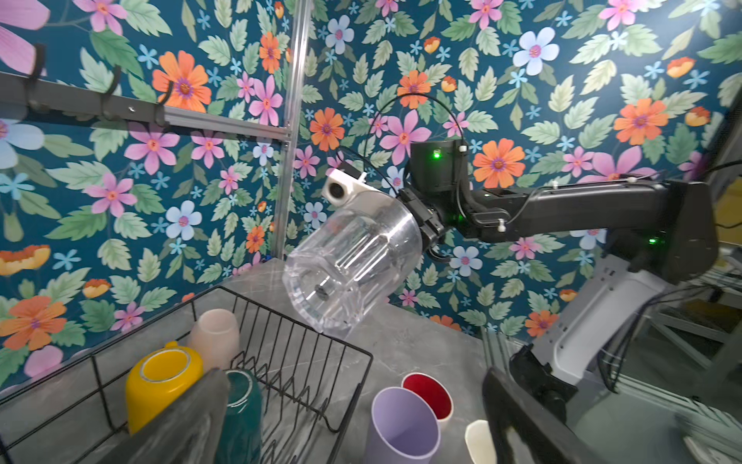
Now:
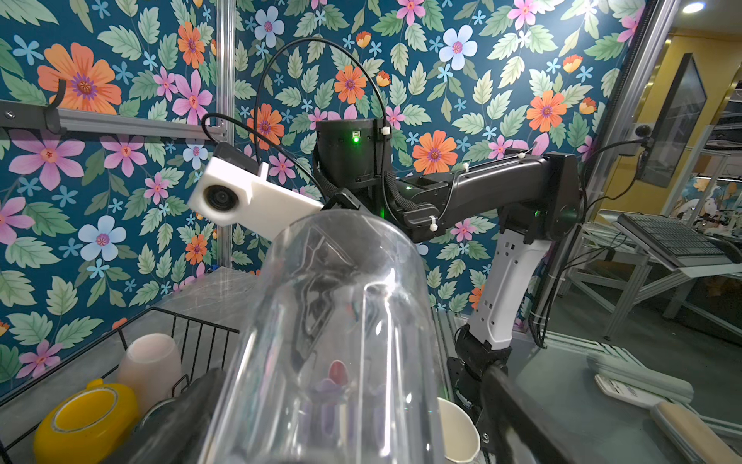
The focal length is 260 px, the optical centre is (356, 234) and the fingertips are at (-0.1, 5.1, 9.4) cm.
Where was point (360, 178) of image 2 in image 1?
[438, 184]
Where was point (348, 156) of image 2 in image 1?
[430, 167]
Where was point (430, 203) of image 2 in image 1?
[502, 208]
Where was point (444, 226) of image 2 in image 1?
[515, 233]
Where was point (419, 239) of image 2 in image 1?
[486, 237]
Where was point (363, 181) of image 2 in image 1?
[440, 187]
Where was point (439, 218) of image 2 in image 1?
[509, 222]
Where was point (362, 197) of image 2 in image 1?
[438, 199]
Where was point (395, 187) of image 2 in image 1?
[468, 193]
